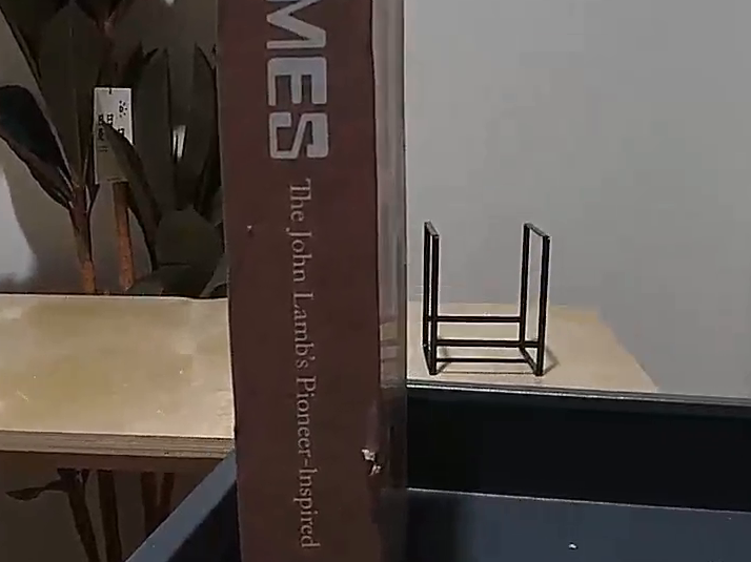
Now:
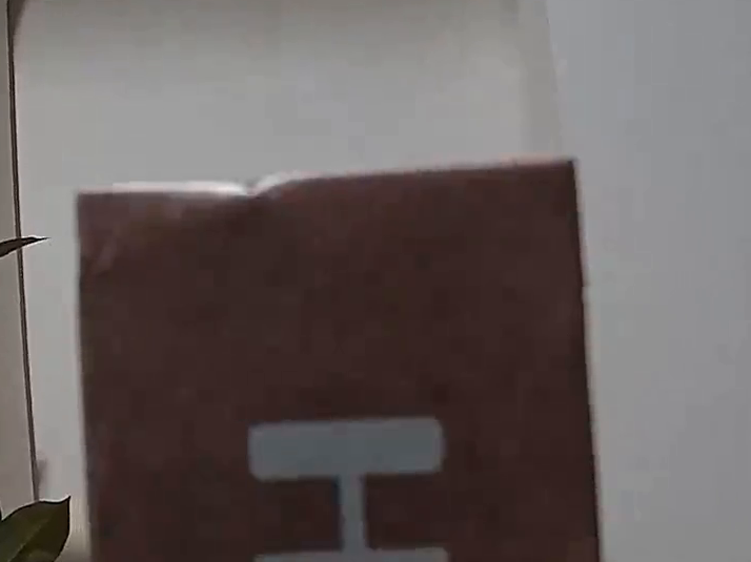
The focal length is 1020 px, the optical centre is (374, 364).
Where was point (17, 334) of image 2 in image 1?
out of view
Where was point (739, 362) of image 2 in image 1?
out of view
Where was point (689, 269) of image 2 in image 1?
out of view
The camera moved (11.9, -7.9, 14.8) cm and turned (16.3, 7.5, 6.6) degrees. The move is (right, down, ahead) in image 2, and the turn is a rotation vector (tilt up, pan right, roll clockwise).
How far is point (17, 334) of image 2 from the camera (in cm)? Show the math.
In image 1: out of view, so can't triangulate
Depth by eye ≈ 147.8 cm
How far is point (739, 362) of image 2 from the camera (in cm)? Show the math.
In image 1: out of view, so can't triangulate
Depth by eye ≈ 137.3 cm
